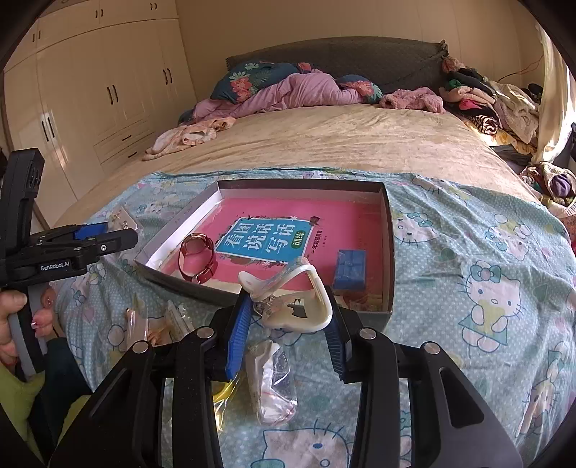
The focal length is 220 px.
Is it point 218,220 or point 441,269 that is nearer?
point 441,269

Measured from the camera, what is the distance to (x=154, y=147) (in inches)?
37.76

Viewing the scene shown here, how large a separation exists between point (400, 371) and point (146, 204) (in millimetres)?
576

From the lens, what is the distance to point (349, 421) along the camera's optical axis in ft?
0.397

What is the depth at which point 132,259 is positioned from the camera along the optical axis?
11.93 inches

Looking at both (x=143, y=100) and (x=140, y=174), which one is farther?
(x=143, y=100)

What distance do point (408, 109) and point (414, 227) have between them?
117.6cm

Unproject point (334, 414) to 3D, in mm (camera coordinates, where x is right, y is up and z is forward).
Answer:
(38, -140, 129)

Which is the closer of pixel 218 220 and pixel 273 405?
pixel 273 405

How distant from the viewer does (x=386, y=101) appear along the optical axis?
1.041 m

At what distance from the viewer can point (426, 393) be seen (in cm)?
4.5

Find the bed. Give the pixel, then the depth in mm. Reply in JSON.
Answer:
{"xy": [324, 144], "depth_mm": 580}

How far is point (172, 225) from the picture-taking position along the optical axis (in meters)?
0.310

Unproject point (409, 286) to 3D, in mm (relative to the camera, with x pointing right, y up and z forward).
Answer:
(129, -52, 201)

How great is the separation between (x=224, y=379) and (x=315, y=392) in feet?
0.416

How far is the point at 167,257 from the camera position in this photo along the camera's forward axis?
29.5 centimetres

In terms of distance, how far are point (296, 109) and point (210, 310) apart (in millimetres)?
1377

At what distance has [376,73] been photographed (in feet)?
4.436
